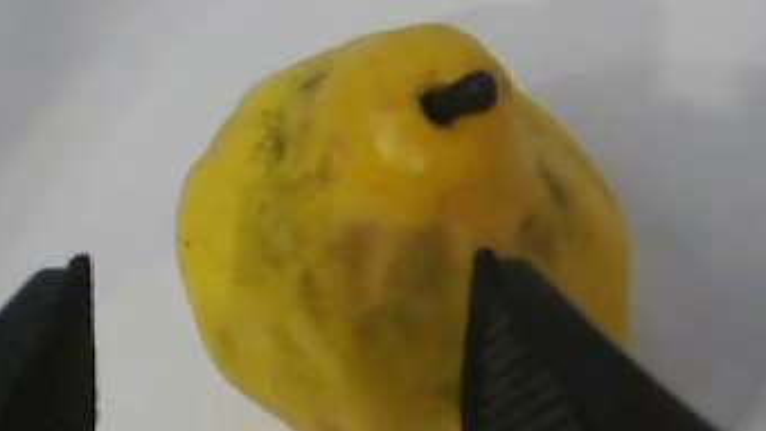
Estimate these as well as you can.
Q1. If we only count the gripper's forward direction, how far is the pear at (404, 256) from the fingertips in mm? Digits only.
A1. 22

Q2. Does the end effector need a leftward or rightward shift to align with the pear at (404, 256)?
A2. right

